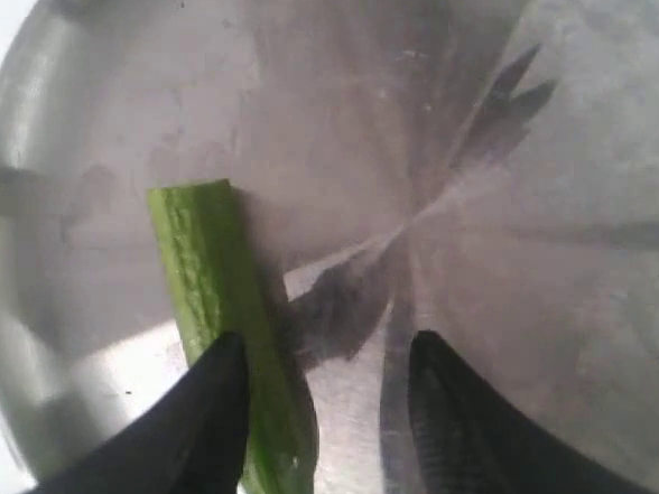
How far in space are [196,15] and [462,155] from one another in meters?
0.092

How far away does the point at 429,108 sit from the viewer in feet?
0.550

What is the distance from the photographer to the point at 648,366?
0.527 feet

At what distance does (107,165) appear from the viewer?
164 mm

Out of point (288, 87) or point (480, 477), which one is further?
point (288, 87)

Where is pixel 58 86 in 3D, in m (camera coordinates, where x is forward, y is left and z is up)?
(0.161, 0.080, 0.047)

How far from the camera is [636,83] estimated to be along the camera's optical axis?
0.169 meters

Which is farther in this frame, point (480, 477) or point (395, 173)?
point (395, 173)

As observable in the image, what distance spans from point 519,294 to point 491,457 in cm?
9.7

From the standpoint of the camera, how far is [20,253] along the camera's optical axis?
0.159 metres

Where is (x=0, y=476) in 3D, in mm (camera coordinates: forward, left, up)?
(157, 92, -64)

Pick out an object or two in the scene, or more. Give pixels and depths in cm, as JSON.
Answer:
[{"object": "green pepper", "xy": [215, 282], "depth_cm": 14.7}]

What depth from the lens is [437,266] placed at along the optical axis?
163 millimetres

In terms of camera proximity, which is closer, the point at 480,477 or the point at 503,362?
the point at 480,477

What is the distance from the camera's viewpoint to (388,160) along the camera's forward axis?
0.166 meters

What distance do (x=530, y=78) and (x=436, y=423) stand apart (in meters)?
0.117

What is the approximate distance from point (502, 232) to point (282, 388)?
0.078m

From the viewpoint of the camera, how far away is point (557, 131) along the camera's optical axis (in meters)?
0.167
